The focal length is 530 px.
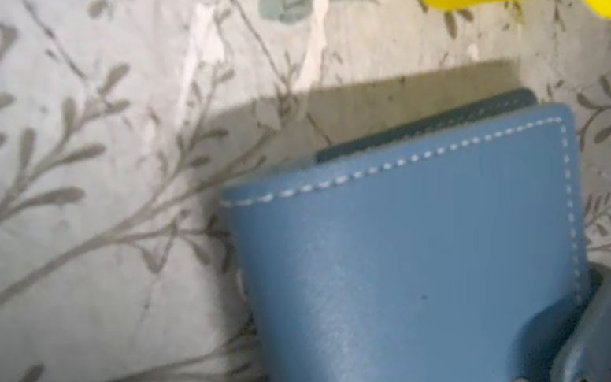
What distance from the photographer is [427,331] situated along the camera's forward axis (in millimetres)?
84

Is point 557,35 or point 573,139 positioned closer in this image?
point 573,139

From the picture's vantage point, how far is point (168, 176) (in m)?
0.087

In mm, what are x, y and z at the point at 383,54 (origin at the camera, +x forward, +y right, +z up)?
(106, 16, 24)

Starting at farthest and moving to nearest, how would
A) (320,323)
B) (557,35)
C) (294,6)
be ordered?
(557,35) → (294,6) → (320,323)

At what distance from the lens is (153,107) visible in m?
0.086

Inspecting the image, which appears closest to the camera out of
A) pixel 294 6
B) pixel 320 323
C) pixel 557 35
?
pixel 320 323

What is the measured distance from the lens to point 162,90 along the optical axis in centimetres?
8.7

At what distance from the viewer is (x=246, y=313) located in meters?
0.092

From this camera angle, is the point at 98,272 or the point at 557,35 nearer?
the point at 98,272

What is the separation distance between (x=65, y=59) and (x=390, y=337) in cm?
6.1

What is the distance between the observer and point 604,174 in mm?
138

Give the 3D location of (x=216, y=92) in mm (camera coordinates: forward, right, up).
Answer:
(90, -14, 15)

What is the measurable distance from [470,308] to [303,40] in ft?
0.174

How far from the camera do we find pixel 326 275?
0.076 metres

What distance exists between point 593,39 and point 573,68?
0.011 metres

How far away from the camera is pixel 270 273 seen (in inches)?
2.93

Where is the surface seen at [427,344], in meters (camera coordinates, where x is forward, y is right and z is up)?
(0.084, 0.020, -0.024)

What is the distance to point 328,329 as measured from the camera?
3.00 inches

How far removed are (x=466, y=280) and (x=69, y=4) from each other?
7.2cm

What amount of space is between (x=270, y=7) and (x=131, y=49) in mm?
25

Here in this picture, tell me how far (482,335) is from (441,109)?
0.046 meters
